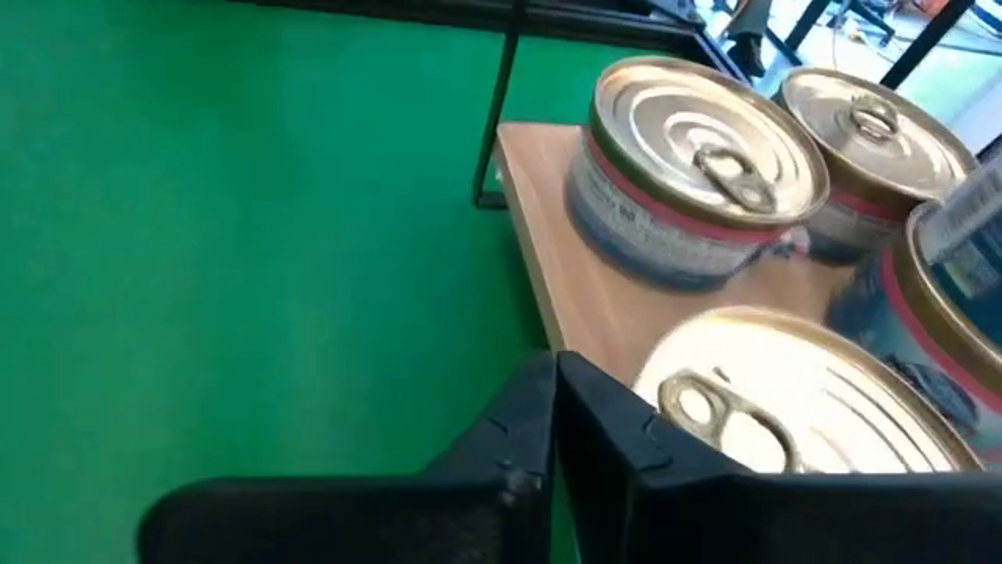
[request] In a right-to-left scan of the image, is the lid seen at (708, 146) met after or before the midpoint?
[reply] before
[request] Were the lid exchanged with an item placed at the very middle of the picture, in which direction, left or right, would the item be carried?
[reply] right
